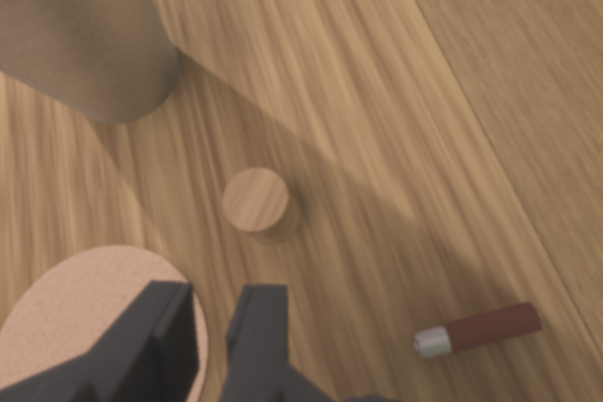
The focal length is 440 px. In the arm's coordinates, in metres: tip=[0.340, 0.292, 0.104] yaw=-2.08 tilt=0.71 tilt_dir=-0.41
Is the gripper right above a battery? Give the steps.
Battery: at (477, 331)
Spot straight below the gripper: (299, 329)
Error right in the image: about 0.066 m
Error up in the image: about 0.001 m
Image right, in the arm's axes = (cos(yaw), sin(yaw)) = (cos(-2.08), sin(-2.08)) = (-0.487, -0.873)
Image up, in the arm's axes = (-sin(yaw), cos(yaw)) = (0.873, -0.487)
Move = error right * image right + error up * image up = 0.066 * (-0.487, -0.873) + 0.001 * (0.873, -0.487) = (-0.031, -0.058) m
New position = tip + move = (0.340, 0.292) + (-0.031, -0.058) = (0.309, 0.234) m
Length of the move = sqrt((-0.031)^2 + (-0.058)^2) = 0.066 m
Lined up (within 0.02 m)? 0.066 >= 0.02, so no
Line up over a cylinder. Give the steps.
Cylinder: at (261, 207)
Spot straight below the gripper: (299, 329)
Error right in the image: about -0.011 m
Error up in the image: about 0.041 m
Image right, in the arm's axes = (cos(yaw), sin(yaw)) = (cos(-2.08), sin(-2.08)) = (-0.487, -0.873)
Image up, in the arm's axes = (-sin(yaw), cos(yaw)) = (0.873, -0.487)
Move = error right * image right + error up * image up = -0.011 * (-0.487, -0.873) + 0.041 * (0.873, -0.487) = (0.041, -0.010) m
New position = tip + move = (0.340, 0.292) + (0.041, -0.010) = (0.381, 0.282) m
Length of the move = sqrt(0.041^2 + (-0.010)^2) = 0.042 m
Lined up before moving (within 0.02 m)? 0.042 >= 0.02, so no
